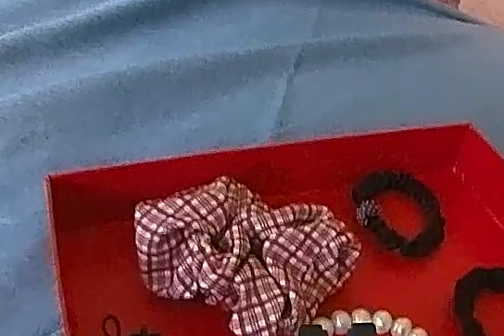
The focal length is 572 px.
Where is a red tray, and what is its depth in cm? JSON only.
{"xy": [250, 154], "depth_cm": 27.0}
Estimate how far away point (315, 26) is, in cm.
45.2
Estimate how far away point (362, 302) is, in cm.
25.3
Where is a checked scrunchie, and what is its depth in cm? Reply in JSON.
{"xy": [241, 256], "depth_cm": 21.7}
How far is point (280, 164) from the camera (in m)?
0.282
